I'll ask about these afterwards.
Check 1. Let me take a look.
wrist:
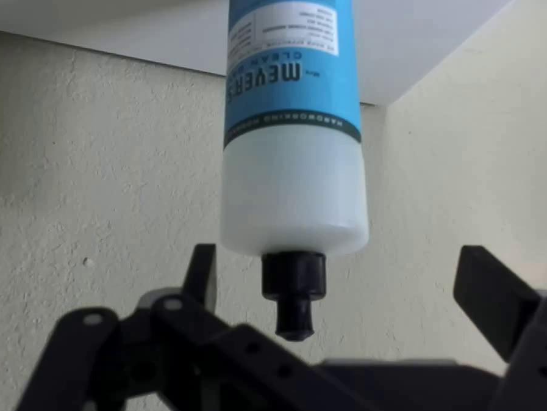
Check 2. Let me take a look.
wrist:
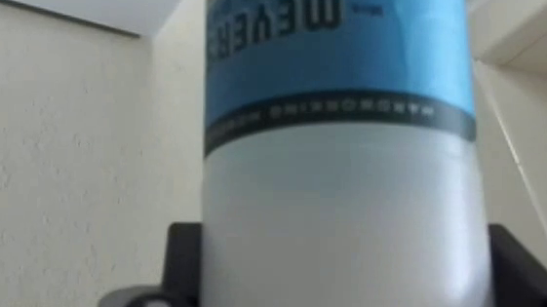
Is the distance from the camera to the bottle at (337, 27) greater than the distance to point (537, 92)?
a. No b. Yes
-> a. No
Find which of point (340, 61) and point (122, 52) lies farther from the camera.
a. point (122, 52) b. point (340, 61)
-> a. point (122, 52)
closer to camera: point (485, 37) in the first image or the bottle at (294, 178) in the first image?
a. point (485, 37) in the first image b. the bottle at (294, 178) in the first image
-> b. the bottle at (294, 178) in the first image
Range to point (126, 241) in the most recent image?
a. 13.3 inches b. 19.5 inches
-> b. 19.5 inches
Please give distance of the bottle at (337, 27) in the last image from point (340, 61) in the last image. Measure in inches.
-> 0.3 inches
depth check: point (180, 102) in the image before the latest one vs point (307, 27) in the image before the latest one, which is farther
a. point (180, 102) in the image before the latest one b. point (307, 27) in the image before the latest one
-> a. point (180, 102) in the image before the latest one
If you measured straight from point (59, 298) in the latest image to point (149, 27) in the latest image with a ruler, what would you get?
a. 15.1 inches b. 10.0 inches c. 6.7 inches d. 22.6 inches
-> b. 10.0 inches
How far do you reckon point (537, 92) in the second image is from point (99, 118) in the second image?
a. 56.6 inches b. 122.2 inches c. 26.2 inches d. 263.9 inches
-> c. 26.2 inches
